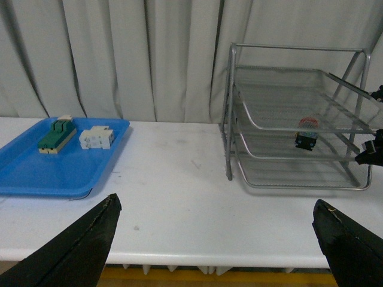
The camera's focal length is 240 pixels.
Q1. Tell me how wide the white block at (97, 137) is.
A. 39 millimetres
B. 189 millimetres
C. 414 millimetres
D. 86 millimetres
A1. D

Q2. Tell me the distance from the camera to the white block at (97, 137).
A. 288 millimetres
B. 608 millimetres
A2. B

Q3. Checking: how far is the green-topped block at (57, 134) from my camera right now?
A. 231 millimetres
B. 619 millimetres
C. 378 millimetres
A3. B

